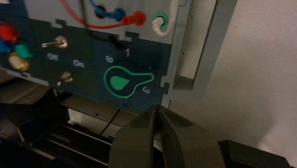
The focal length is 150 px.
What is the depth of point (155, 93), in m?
0.192
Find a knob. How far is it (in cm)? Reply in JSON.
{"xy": [123, 82], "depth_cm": 17.3}
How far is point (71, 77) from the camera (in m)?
0.228
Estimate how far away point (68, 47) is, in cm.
20.4
